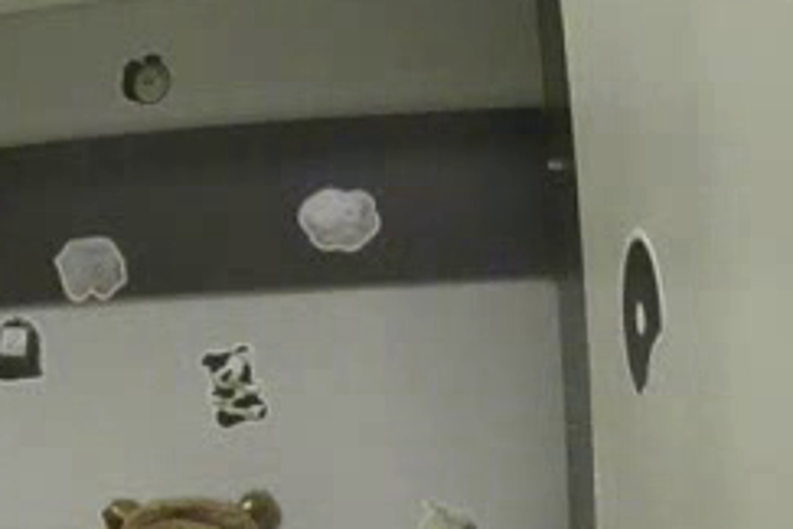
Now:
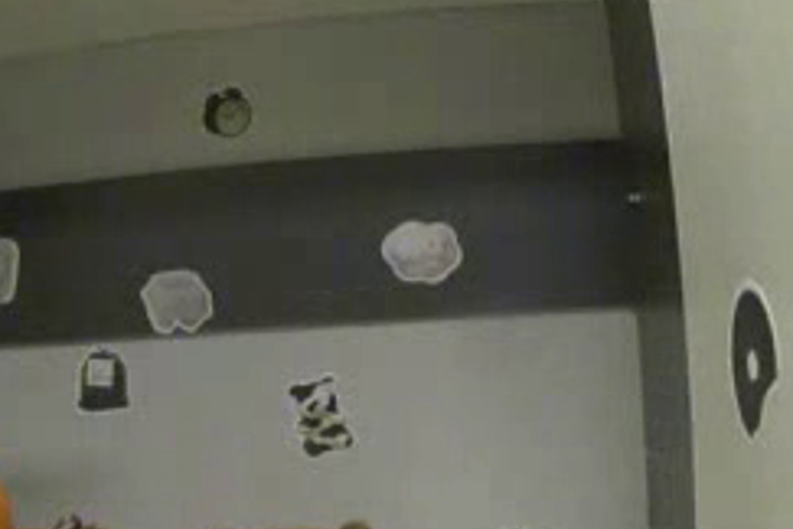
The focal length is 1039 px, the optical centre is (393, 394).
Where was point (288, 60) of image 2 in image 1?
[209, 27]
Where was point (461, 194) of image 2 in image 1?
[380, 162]
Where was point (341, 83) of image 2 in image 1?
[260, 50]
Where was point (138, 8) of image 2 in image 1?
out of view
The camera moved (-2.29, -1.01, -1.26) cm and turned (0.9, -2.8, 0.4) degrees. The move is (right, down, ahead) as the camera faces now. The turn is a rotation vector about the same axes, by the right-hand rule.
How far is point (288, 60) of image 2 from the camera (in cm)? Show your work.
Match in image 1: (209, 27)
Lens distortion: too large to triangulate
Estimated depth ~ 67.9 cm
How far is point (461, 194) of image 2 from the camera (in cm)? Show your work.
Match in image 1: (380, 162)
Lens distortion: too large to triangulate
Estimated depth ~ 67.2 cm
